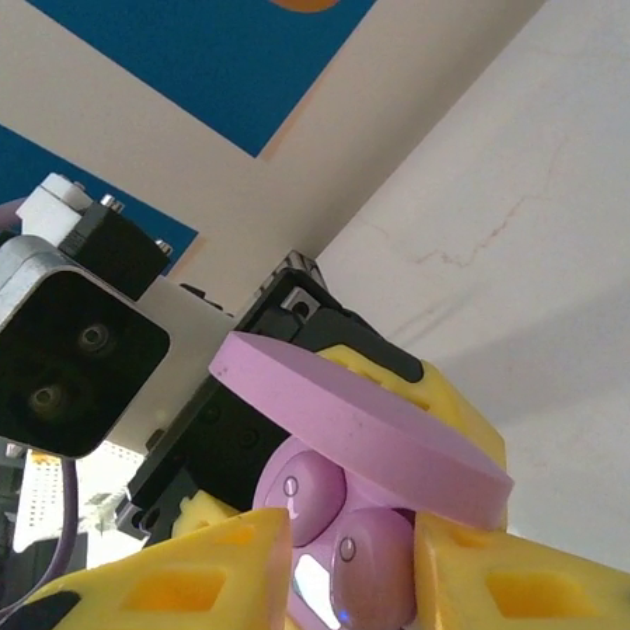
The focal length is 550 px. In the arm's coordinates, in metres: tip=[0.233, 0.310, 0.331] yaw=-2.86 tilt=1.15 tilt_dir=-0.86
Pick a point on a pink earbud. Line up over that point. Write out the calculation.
Pink earbud: at (372, 567)
Going straight down, the gripper lands at: (355, 534)
Offset right in the picture ≈ 0.003 m
Offset up in the picture ≈ -0.005 m
Picture right, in the arm's axes = (cos(yaw), sin(yaw)) = (cos(-2.86), sin(-2.86)) = (-0.961, -0.278)
Picture up, in the arm's axes = (-sin(yaw), cos(yaw)) = (0.278, -0.961)
Move = offset right × picture right + offset up × picture up = 0.003 × (-0.961, -0.278) + (-0.005) × (0.278, -0.961) = (-0.004, 0.004) m
Target = tip + move = (0.233, 0.310) + (-0.004, 0.004) = (0.229, 0.314) m
Length of the move = √((-0.004)² + 0.004²) = 0.006 m
Lined up to begin with (within 0.02 m)? 0.006 < 0.02, so yes
